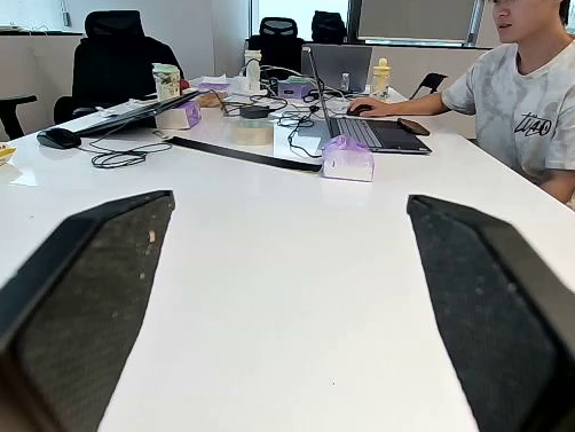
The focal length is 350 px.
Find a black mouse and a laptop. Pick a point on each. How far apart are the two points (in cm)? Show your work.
Black mouse: pixel (60, 139), depth: about 75.7 cm
Laptop: pixel (383, 136), depth: about 89.6 cm
Offset across the image: about 73.2 cm
Depth offset = 89.6 - 75.7 = 13.9 cm
Distance = sqrt(offset across the image^2 + depth offset^2) = sqrt(73.2^2 + 13.9^2) = 74.5 cm
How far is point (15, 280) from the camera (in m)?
0.058
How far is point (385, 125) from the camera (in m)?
1.015
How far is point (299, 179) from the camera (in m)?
0.644
